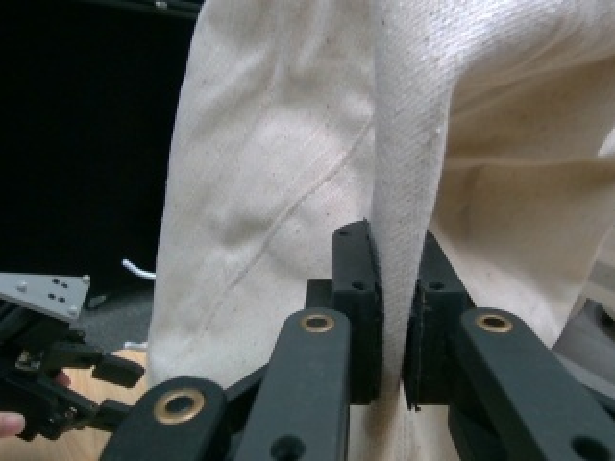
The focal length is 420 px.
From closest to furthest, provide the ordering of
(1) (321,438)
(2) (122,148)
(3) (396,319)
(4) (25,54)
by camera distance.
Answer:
(1) (321,438), (3) (396,319), (4) (25,54), (2) (122,148)

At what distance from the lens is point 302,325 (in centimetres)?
7.1

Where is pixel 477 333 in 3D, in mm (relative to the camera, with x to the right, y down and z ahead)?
(28, 17, 66)

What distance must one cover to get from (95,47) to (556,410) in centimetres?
112.3

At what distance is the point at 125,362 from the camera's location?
15.97 inches

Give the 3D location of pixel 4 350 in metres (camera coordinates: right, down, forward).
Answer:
(-0.215, 0.086, 0.316)

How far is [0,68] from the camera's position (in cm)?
90.3

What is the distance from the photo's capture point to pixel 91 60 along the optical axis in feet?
3.179

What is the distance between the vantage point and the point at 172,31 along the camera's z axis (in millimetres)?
1023

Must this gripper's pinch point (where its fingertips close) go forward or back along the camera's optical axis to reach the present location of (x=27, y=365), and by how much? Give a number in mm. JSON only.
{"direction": "forward", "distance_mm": 211}

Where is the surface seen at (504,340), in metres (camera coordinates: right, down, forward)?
(0.031, 0.017, 0.063)

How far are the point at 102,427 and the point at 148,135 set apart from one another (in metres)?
0.896

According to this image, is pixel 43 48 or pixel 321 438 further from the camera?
pixel 43 48

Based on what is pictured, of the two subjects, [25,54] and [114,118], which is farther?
[114,118]

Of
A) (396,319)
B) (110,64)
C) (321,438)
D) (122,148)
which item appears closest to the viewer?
(321,438)

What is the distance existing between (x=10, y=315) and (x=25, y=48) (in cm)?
82.6

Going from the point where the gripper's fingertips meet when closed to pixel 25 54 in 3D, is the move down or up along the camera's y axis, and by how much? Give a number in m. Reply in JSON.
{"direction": "up", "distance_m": 0.370}

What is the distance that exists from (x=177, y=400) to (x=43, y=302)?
302 mm

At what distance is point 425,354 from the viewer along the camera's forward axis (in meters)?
0.078

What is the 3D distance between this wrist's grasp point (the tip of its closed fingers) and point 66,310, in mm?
284

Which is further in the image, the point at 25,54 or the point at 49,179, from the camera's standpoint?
the point at 49,179

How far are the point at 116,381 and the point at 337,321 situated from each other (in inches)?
15.72

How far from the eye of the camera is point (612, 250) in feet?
4.055

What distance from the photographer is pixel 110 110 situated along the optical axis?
40.64 inches

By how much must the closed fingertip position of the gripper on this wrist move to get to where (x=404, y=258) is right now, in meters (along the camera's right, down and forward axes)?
(0.001, -0.001, -0.029)

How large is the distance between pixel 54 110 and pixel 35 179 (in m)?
0.170

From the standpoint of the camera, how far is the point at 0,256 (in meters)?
1.058
